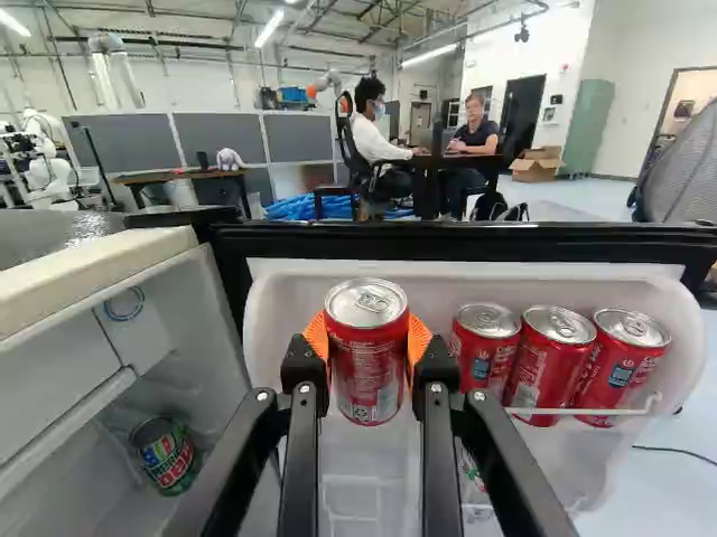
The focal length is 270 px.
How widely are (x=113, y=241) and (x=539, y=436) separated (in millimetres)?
438

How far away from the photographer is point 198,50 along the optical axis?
6.18 metres

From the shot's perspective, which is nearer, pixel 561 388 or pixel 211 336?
pixel 561 388

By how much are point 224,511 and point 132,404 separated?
1.519 ft

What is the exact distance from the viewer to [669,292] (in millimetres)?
213

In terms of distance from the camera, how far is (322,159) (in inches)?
140.45

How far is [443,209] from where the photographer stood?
2.99 metres

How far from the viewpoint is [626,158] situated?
5421 millimetres

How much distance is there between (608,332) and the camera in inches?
8.42

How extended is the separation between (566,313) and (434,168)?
2078 millimetres

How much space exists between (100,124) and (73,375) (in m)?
3.41

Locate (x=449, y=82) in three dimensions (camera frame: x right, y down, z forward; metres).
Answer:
(2.126, -5.243, 7.013)

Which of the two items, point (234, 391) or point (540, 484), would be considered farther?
point (234, 391)

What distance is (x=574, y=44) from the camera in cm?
519.3

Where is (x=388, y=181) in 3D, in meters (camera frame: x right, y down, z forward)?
(0.155, -0.810, 2.206)

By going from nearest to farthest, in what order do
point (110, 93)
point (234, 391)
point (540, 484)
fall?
point (540, 484)
point (234, 391)
point (110, 93)

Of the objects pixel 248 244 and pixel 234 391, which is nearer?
pixel 248 244

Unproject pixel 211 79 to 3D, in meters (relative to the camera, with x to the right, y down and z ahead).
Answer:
(-3.903, -4.946, 6.490)

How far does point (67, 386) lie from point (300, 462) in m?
0.28

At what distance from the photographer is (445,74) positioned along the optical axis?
273.08 inches

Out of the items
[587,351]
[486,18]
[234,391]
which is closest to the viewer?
[587,351]

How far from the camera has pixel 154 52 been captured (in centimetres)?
584.3

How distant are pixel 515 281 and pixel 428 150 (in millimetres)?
2126
